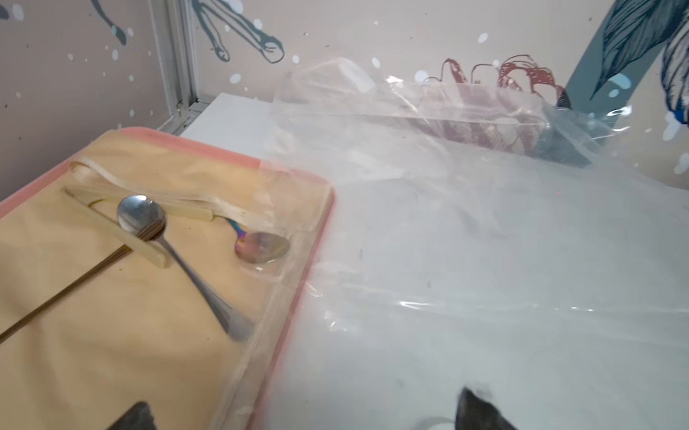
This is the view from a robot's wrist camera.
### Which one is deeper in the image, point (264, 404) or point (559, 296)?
point (559, 296)

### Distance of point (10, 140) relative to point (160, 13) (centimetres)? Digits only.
25.7

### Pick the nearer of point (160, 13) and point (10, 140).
point (10, 140)

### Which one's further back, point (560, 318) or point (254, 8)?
point (254, 8)

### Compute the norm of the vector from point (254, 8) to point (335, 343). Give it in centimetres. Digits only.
43.4

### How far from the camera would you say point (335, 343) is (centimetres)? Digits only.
23.0

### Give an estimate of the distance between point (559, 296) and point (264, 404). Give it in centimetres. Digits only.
26.9

